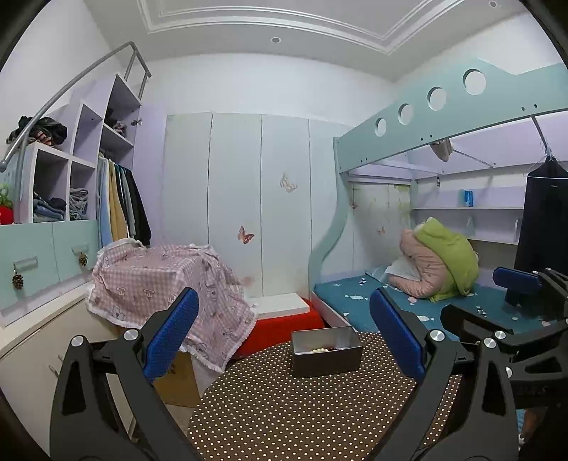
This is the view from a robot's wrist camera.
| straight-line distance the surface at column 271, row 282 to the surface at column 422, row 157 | 189 cm |
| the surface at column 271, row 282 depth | 169 cm |
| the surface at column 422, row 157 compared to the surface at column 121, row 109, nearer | The surface at column 121, row 109 |
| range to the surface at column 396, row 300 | 129 cm |
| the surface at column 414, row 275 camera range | 135 cm |
